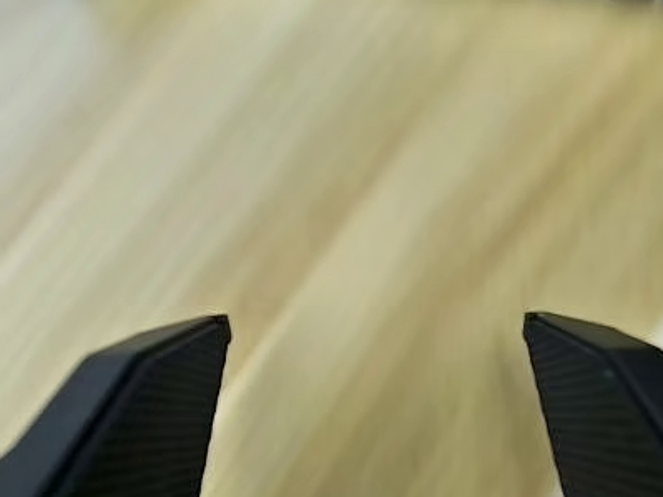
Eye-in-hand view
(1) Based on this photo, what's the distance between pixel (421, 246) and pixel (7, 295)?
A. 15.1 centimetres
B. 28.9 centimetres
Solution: A.
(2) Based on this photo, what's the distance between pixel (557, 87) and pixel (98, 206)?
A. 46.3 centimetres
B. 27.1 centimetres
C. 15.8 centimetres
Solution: C.
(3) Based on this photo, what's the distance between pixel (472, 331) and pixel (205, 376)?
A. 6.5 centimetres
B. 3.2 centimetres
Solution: A.
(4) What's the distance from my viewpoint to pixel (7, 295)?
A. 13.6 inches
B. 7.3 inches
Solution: B.
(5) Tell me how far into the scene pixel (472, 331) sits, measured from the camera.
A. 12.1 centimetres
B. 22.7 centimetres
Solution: A.
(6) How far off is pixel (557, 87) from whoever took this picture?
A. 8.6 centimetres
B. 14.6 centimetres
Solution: B.
